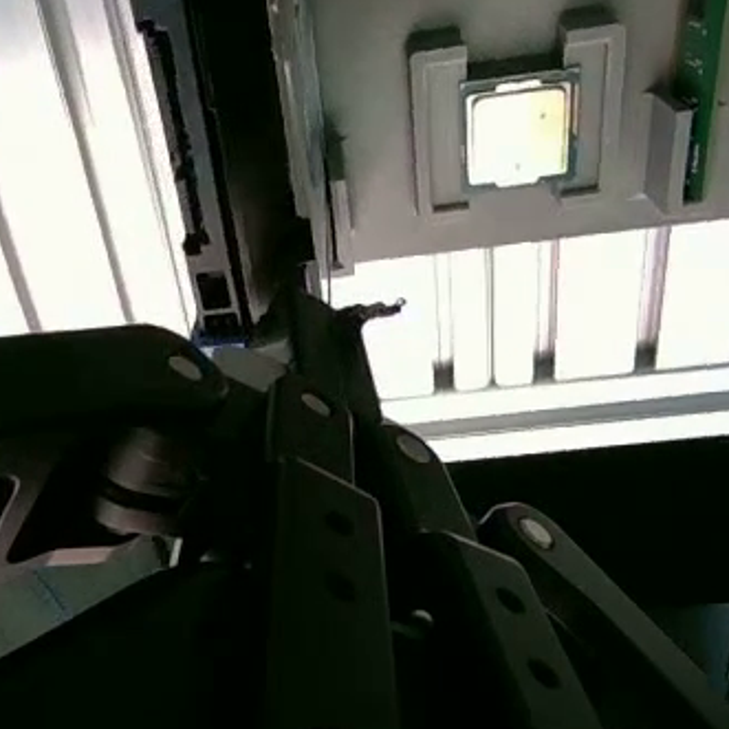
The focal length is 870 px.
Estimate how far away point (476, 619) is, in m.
0.09
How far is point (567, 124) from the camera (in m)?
0.28
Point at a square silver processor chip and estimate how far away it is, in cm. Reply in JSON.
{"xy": [520, 117], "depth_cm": 27.5}
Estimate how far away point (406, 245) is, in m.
0.32
